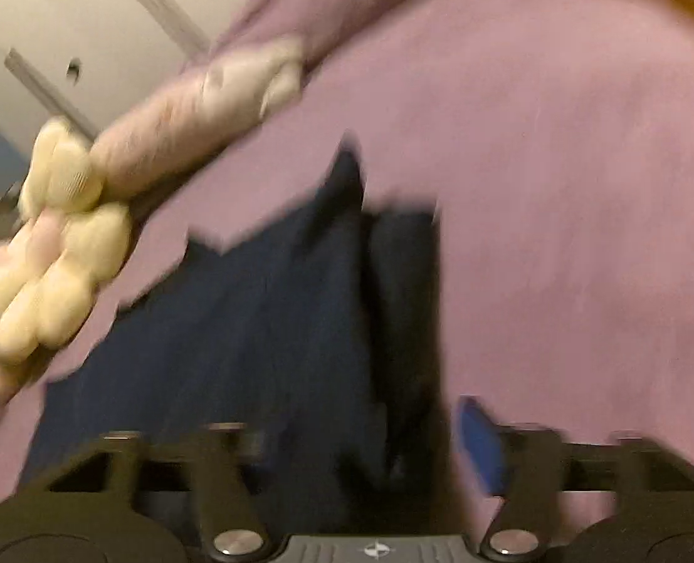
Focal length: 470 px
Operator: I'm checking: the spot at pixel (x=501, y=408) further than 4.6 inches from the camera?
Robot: Yes
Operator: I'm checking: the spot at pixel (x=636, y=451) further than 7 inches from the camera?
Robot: No
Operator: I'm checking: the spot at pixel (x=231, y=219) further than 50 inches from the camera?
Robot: No
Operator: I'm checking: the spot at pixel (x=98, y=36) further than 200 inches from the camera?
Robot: No
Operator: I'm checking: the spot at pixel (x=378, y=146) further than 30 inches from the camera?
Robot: No
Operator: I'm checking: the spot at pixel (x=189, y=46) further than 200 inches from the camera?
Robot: No
